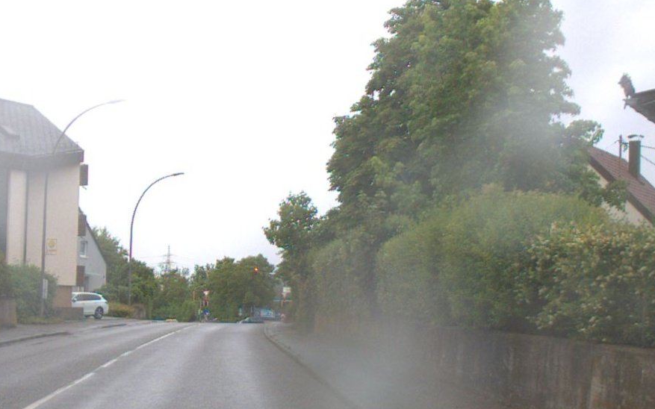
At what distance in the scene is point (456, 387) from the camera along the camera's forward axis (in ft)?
57.1

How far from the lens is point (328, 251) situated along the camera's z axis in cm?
3580

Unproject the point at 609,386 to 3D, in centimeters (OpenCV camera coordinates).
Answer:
(260, 161, 1137)

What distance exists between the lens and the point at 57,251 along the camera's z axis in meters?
54.5

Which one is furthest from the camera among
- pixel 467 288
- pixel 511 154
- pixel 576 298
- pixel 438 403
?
pixel 511 154

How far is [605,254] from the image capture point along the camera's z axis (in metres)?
11.7

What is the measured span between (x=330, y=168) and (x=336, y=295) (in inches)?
381

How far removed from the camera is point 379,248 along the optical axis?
87.2 feet

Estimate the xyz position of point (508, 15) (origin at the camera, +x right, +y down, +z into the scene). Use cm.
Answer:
(306, -308, 2118)

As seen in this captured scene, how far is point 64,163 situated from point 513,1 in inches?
1740

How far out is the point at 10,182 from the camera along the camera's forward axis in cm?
5905

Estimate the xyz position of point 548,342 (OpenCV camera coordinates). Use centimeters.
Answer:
(244, 146, 1356)

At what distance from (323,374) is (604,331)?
9.06 metres

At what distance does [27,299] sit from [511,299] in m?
42.0

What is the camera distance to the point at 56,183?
209ft

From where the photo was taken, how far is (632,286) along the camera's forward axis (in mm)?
11495

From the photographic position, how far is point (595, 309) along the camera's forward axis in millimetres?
12002

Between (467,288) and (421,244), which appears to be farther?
(421,244)

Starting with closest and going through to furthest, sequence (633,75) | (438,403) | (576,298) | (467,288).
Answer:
(576,298)
(633,75)
(438,403)
(467,288)

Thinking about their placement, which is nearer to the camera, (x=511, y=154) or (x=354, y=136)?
(x=511, y=154)

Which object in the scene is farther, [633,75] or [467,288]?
[467,288]

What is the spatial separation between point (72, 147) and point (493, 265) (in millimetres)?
52102

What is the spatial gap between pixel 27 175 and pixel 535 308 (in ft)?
160
